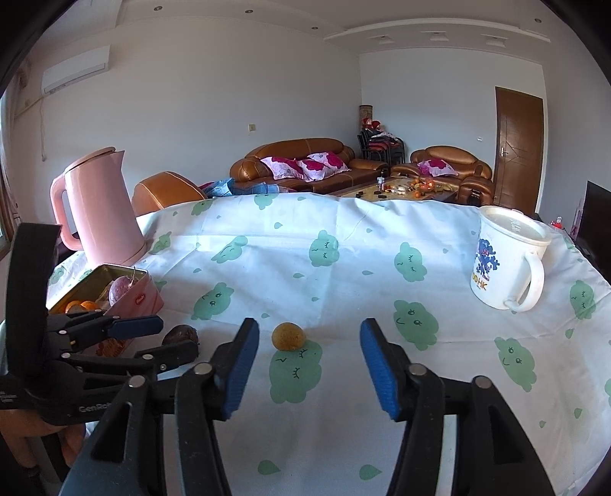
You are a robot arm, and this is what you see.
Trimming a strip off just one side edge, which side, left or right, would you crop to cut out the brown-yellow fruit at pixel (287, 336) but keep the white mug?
Left.
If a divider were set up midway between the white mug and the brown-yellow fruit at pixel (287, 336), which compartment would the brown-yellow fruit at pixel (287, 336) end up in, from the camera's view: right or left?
Left.
